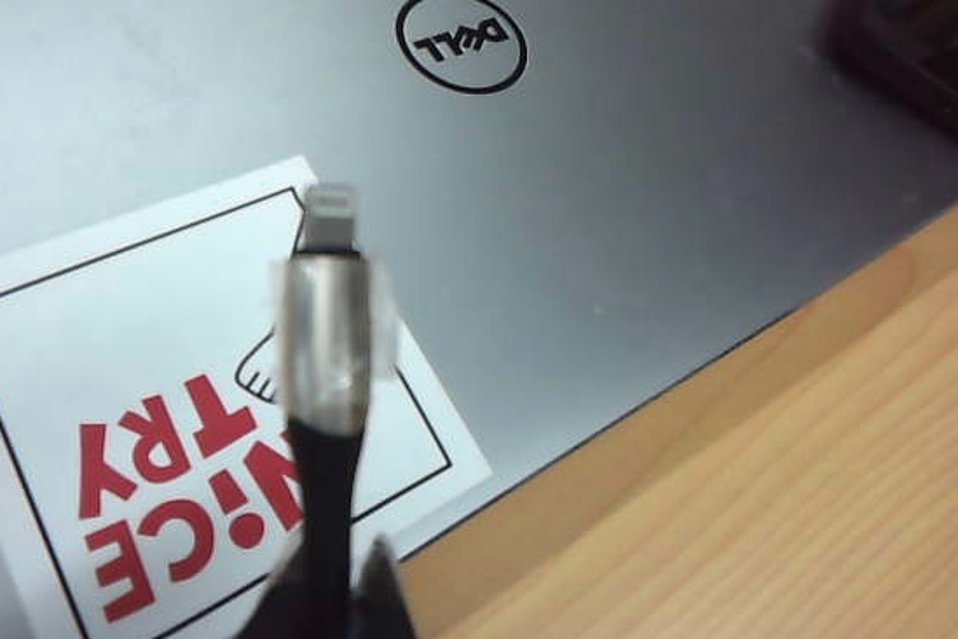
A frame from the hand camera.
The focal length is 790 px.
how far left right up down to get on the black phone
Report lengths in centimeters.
17.8 cm right and 1.6 cm up to line up with the black phone.
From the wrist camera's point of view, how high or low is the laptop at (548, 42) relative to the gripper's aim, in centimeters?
Looks like 1.8 cm up.
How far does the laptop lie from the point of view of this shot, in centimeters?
Approximately 24.2 cm.
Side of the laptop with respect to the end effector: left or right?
Right.
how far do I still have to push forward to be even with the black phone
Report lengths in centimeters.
22.4 cm or so.
